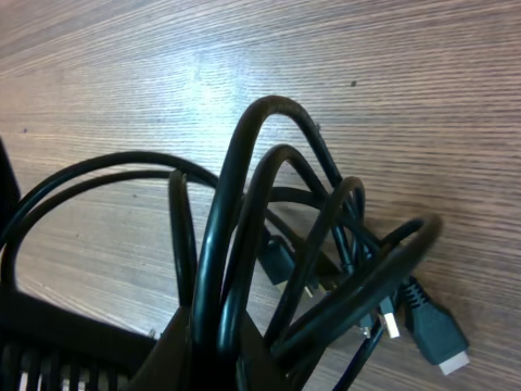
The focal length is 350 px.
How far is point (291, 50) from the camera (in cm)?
21.4
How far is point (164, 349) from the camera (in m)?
0.068
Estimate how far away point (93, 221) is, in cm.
32.0
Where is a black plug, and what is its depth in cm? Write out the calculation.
Pixel: (431, 324)
Opposite edges: (412, 335), (450, 313)
Span in the image = √((450 - 412)² + (335 - 313)²) = 44 px
True span ≈ 2.0 cm
Depth = focal length × true span / span in the image = 350 × 2.0 / 44 = 15.9 cm
